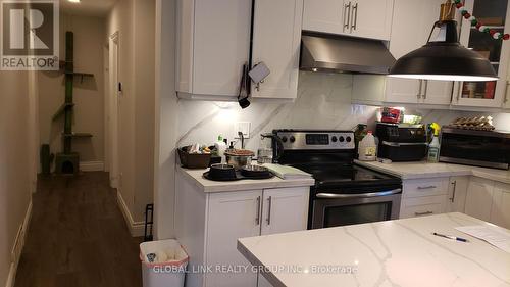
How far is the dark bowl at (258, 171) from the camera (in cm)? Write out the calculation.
Edge pixels: (239, 171), (271, 172)
True span ~ 20.7 cm
Apparent span = sqrt((271 - 239)**2 + (172 - 171)**2) = 32 px
Focal length ~ 370 px
Distance = focal length * true span / apparent span = 370 * 20.7 / 32 = 239.3 cm
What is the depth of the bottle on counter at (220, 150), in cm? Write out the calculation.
Edge pixels: (221, 134), (221, 163)
True span ~ 21.3 cm
Apparent span = 163 - 134 = 29 px
Distance = focal length * true span / apparent span = 370 * 21.3 / 29 = 271.8 cm
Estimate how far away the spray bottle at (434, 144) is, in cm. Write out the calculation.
Edge pixels: (434, 122), (433, 162)
True span ~ 36.9 cm
Apparent span = sqrt((434 - 433)**2 + (162 - 122)**2) = 40 px
Distance = focal length * true span / apparent span = 370 * 36.9 / 40 = 341.3 cm
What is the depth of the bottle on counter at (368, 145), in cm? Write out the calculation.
Edge pixels: (368, 130), (367, 161)
True span ~ 26.5 cm
Apparent span = sqrt((368 - 367)**2 + (161 - 130)**2) = 31 px
Distance = focal length * true span / apparent span = 370 * 26.5 / 31 = 316.3 cm
